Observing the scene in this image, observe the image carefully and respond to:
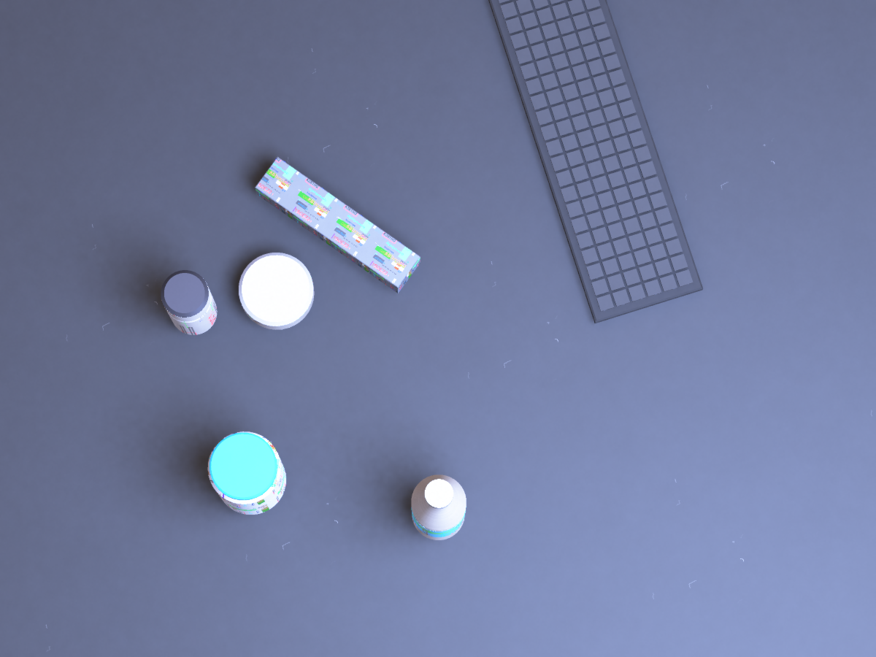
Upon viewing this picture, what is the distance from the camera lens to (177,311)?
316.9cm

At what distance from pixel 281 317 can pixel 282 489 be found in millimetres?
196

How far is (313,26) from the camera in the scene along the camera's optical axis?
3358 mm

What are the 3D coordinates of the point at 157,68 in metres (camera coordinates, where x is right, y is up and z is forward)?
(-0.326, 0.303, 3.350)

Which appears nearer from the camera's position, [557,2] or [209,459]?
[209,459]

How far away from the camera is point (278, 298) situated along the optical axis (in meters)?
3.272

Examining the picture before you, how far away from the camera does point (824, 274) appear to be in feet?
10.873

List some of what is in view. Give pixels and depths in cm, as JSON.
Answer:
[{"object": "keyboard", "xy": [597, 153], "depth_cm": 331.8}, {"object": "bottle", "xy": [438, 506], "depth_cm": 303.9}]

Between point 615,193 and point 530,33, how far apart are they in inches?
8.38

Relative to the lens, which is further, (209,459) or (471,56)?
(471,56)

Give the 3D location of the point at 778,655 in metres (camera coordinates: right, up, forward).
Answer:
(0.384, -0.369, 3.246)

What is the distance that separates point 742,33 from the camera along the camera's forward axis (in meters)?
3.359

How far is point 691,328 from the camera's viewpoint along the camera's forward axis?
3304 millimetres

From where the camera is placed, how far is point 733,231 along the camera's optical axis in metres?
3.322

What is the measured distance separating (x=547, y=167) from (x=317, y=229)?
0.277 metres

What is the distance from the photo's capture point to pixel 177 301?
3.171 metres

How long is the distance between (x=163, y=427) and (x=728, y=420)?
2.116 feet
